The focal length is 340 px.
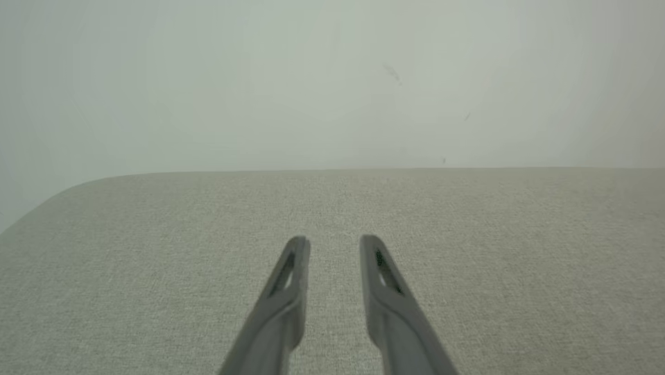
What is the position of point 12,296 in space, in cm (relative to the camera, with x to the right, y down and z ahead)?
(-25.3, 8.5, 25.0)

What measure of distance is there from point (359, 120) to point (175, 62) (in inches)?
14.23

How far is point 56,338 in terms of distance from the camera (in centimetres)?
21.0

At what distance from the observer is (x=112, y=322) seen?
22.0 cm

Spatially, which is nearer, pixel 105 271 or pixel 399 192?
pixel 105 271

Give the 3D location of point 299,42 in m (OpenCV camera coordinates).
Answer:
(-0.056, -0.258, 0.630)

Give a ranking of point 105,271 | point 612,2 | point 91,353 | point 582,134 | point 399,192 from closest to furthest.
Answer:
point 91,353 < point 105,271 < point 399,192 < point 612,2 < point 582,134

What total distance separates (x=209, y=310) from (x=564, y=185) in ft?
1.36

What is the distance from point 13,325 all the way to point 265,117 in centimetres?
53.0

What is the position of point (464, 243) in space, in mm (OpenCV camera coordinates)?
(115, 48, 290)

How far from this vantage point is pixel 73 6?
1.929 feet

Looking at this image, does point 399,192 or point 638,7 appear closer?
point 399,192

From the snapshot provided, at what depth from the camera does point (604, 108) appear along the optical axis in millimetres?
712

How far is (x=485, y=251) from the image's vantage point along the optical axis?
280 millimetres

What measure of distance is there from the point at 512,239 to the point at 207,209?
0.29 metres

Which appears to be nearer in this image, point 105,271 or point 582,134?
point 105,271

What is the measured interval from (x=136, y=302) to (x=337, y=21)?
555 mm

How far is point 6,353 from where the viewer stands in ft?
0.66

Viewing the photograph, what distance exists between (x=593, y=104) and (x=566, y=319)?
2.193ft

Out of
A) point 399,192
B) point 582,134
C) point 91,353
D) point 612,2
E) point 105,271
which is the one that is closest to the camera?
point 91,353

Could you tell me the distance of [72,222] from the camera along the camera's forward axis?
0.35m

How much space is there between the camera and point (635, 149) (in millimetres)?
757

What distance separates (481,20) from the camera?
628 millimetres
